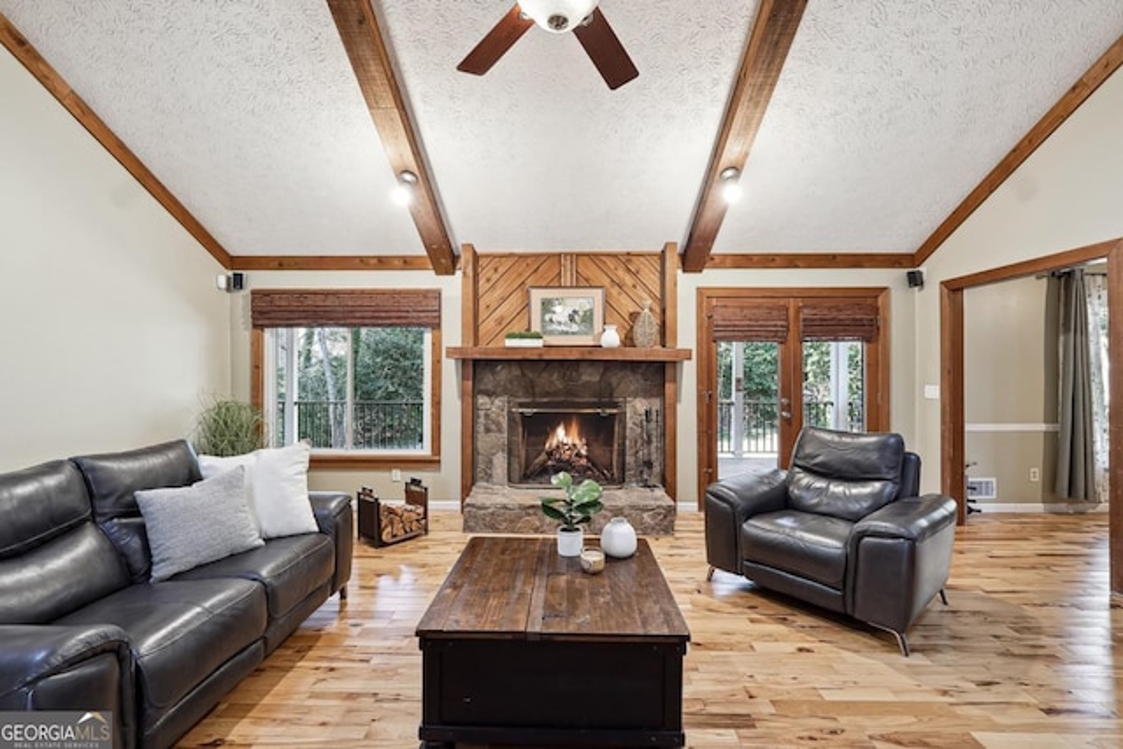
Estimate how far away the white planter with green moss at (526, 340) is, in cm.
461.3
